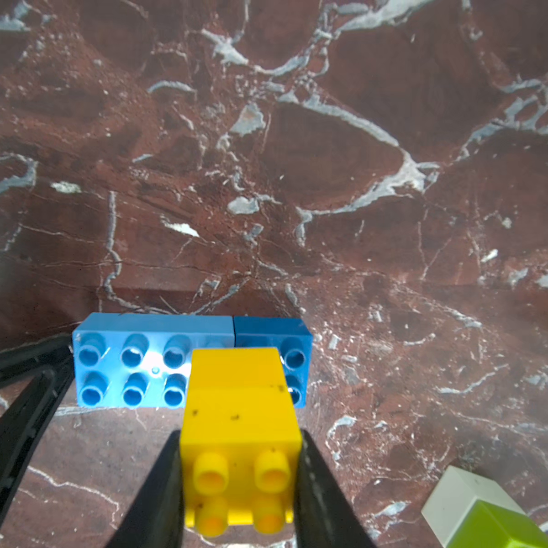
how wide the yellow brick @ (239, 436) is (m)?
0.032
What's the straight distance from the yellow brick @ (239, 436) over to the long light-blue lego brick @ (133, 350) (m)?
0.060
Tell me: the yellow brick @ (239, 436) or the long light-blue lego brick @ (133, 350), which is nearer the camera?
yellow brick
